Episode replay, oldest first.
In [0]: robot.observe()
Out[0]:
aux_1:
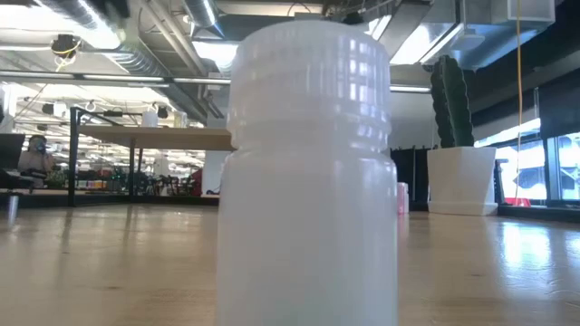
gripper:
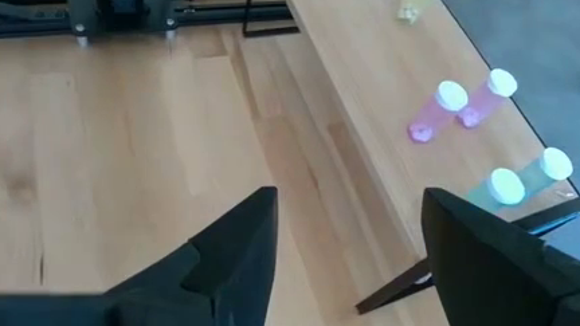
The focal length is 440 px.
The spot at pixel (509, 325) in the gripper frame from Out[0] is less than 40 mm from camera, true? no
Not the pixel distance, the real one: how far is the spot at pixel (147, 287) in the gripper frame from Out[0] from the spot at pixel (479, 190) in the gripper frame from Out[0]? 326 mm
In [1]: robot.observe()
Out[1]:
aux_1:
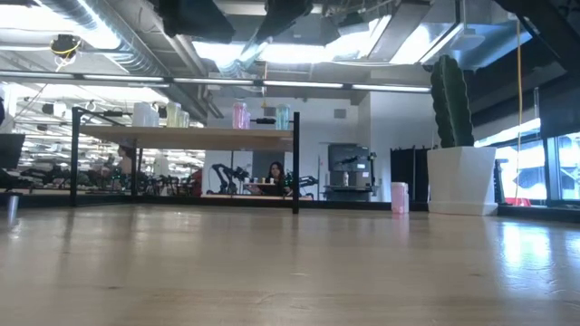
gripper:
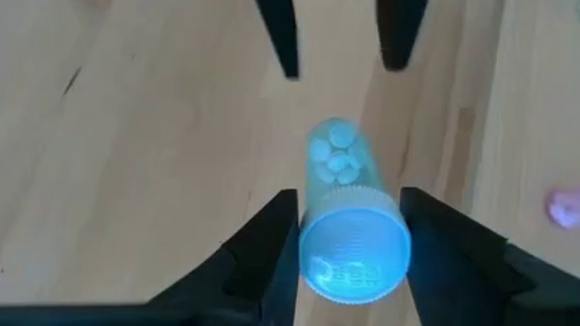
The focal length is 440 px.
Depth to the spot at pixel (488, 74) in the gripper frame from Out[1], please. 260 mm
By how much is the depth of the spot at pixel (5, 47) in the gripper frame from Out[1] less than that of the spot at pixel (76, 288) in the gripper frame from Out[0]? 58 mm
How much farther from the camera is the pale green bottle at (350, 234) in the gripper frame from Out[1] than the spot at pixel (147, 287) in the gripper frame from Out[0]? 31 mm
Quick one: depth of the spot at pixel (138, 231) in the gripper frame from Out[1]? 347 mm
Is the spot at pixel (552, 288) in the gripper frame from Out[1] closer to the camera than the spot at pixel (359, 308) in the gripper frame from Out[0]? yes
